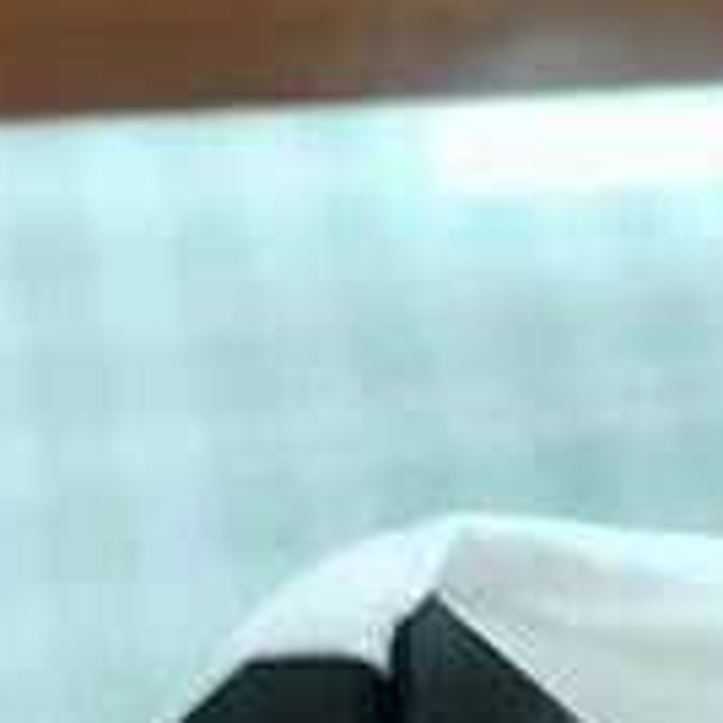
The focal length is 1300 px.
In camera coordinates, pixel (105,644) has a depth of 55 centimeters.
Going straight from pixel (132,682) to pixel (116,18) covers 37 centimeters.
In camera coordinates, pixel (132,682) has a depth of 55 centimeters.
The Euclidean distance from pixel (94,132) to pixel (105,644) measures 27 centimeters.
